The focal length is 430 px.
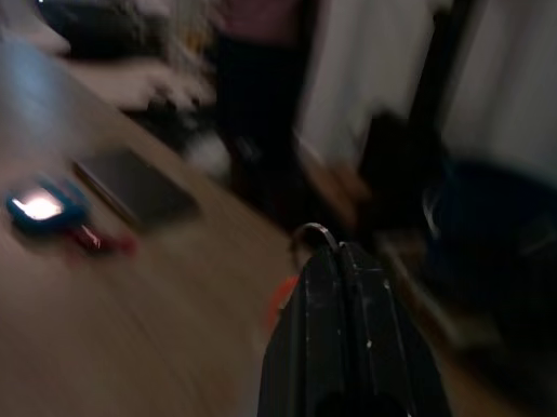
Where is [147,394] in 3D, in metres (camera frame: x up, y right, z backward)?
(-0.143, -0.099, -0.328)

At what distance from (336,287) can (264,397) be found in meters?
0.03

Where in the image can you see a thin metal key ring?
(314, 233)

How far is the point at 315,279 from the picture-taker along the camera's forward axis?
0.287 ft

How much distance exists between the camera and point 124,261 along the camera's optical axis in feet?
1.44

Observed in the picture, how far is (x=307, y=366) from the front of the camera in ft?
0.23

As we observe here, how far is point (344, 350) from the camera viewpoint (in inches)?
2.79

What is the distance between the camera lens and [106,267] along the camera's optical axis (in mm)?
428

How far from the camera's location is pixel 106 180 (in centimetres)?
54.9

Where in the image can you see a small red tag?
(280, 297)

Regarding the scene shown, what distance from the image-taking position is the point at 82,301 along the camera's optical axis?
15.34 inches

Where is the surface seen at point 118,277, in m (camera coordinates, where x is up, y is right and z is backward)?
(-0.067, -0.154, -0.419)

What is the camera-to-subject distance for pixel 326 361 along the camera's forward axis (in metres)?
0.07
